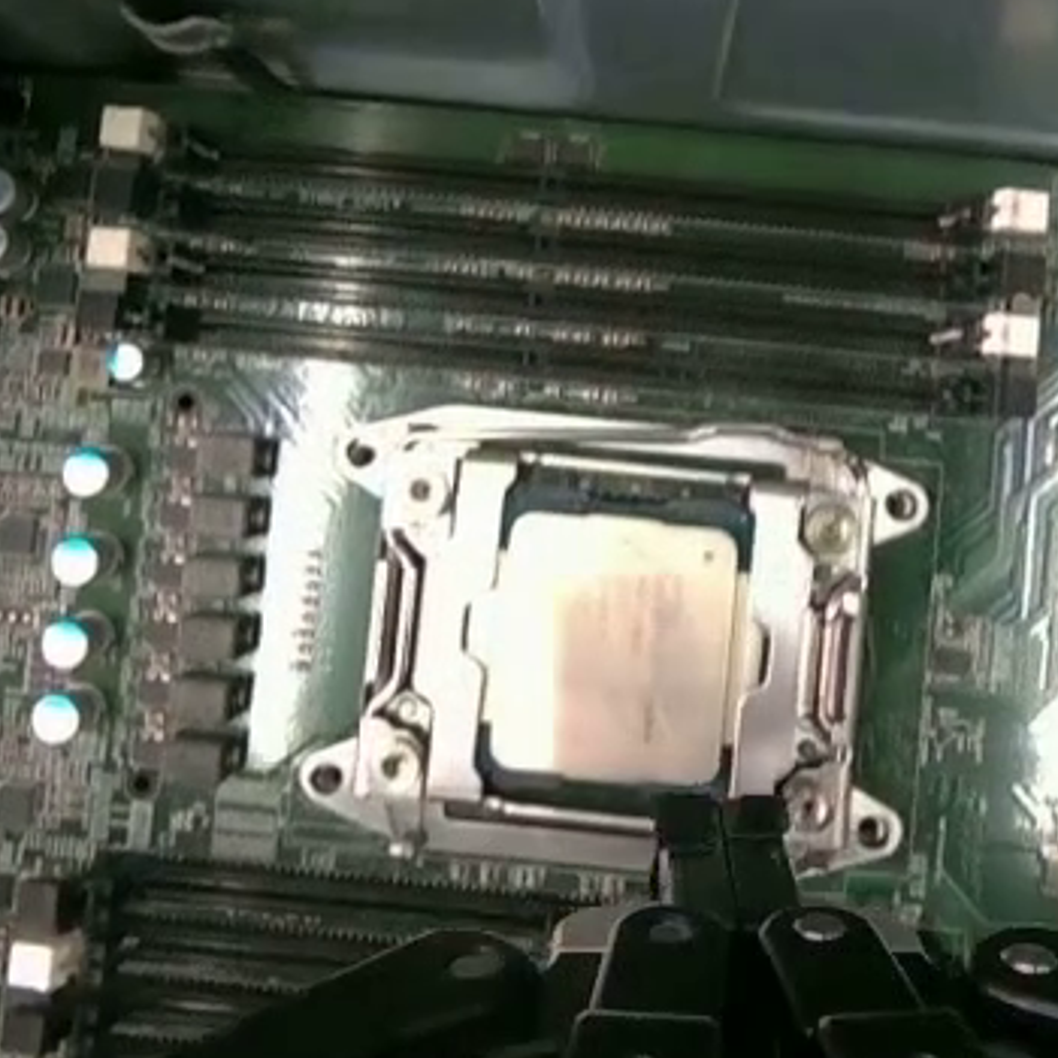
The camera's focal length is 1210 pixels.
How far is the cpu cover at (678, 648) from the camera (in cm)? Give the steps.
True size ~ 8.3 cm
Opposite edges: (369, 623), (860, 663)
Size in the image = sqrt((860 - 369)**2 + (663 - 623)**2) = 493 px
Distance = focal length * true size / size in the image = 1210 * 8.3 / 493 = 20.4 cm
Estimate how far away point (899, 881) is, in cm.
20.4
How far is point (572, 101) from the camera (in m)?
0.21
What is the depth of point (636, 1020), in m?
0.09
